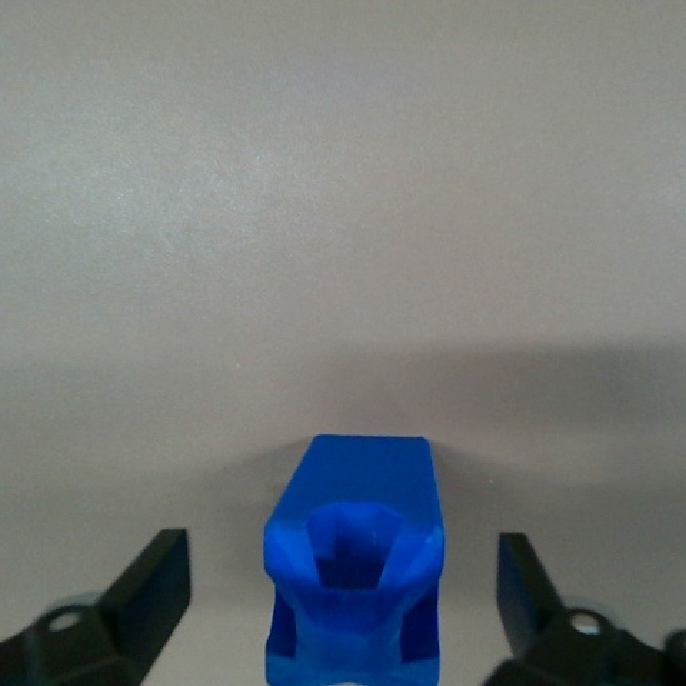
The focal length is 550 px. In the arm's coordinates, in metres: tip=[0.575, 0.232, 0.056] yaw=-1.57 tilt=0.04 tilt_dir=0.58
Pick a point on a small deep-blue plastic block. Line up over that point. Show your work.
Small deep-blue plastic block: pixel (355, 532)
Going straight down, the gripper lands at: (353, 532)
Offset right in the picture ≈ 0.001 m
Offset up in the picture ≈ 0.005 m
Picture right, in the arm's axes = (cos(yaw), sin(yaw)) = (cos(-1.57), sin(-1.57)) = (0.001, -1.000)
Picture up, in the arm's axes = (-sin(yaw), cos(yaw)) = (1.000, 0.001)
Move = offset right * picture right + offset up * picture up = 0.001 * (0.001, -1.000) + 0.005 * (1.000, 0.001) = (0.005, -0.001) m
Target = tip + move = (0.575, 0.232) + (0.005, -0.001) = (0.580, 0.231) m
Distance to move = sqrt(0.005^2 + (-0.001)^2) = 0.005 m
Lined up before the move (within 0.02 m)? 0.005 < 0.02, so yes
